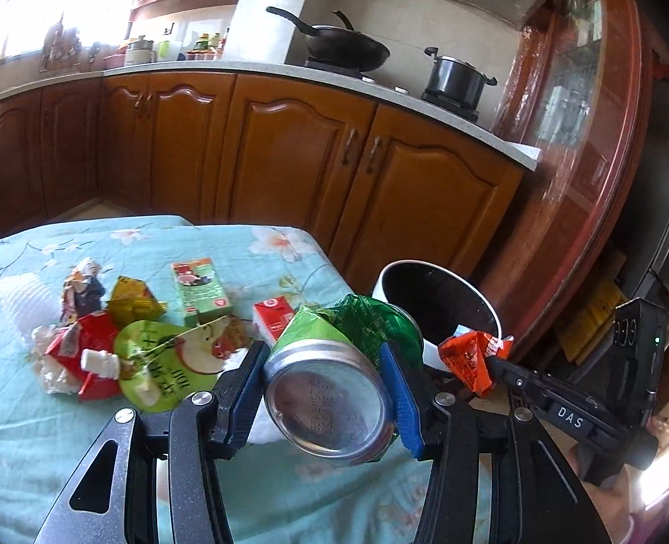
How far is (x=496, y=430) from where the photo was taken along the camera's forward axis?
0.062 meters

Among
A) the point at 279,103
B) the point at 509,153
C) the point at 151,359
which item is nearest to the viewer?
the point at 151,359

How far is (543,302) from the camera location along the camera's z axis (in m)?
0.450

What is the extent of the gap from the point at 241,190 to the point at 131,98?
74.0 centimetres

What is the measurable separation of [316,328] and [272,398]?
33mm

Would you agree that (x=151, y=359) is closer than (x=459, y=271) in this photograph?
Yes

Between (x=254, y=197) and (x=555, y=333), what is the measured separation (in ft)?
4.197

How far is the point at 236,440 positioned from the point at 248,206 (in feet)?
3.025

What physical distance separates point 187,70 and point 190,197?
0.508m

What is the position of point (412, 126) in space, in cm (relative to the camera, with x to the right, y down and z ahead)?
(21.1, -38.8, 64.8)

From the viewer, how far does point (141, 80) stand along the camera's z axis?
726mm

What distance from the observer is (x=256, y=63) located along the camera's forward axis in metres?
0.634

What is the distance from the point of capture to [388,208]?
78.6 centimetres

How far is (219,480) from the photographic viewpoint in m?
0.141

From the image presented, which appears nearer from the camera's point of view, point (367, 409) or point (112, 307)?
point (367, 409)

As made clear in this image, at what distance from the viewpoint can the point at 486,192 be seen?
67.7 centimetres

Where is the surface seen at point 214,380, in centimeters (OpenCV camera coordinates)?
(-9.1, 8.4, 18.7)

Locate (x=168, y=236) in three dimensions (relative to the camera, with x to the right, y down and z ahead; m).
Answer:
(-0.237, -0.053, 0.343)

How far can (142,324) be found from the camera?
0.175 meters

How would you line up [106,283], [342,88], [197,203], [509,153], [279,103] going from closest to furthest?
[106,283] → [509,153] → [342,88] → [279,103] → [197,203]

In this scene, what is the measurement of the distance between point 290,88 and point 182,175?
545 mm

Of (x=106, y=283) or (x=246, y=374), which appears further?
(x=106, y=283)

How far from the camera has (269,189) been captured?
0.852 meters
